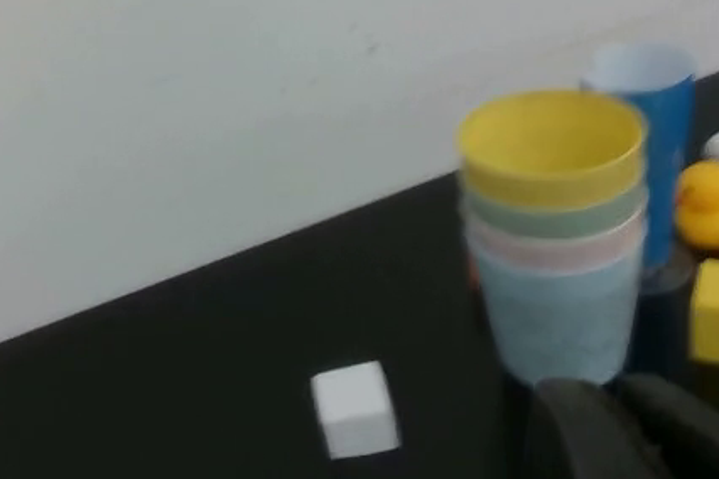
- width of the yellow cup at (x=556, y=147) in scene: 0.077 m.
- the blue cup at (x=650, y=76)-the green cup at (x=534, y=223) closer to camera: The green cup.
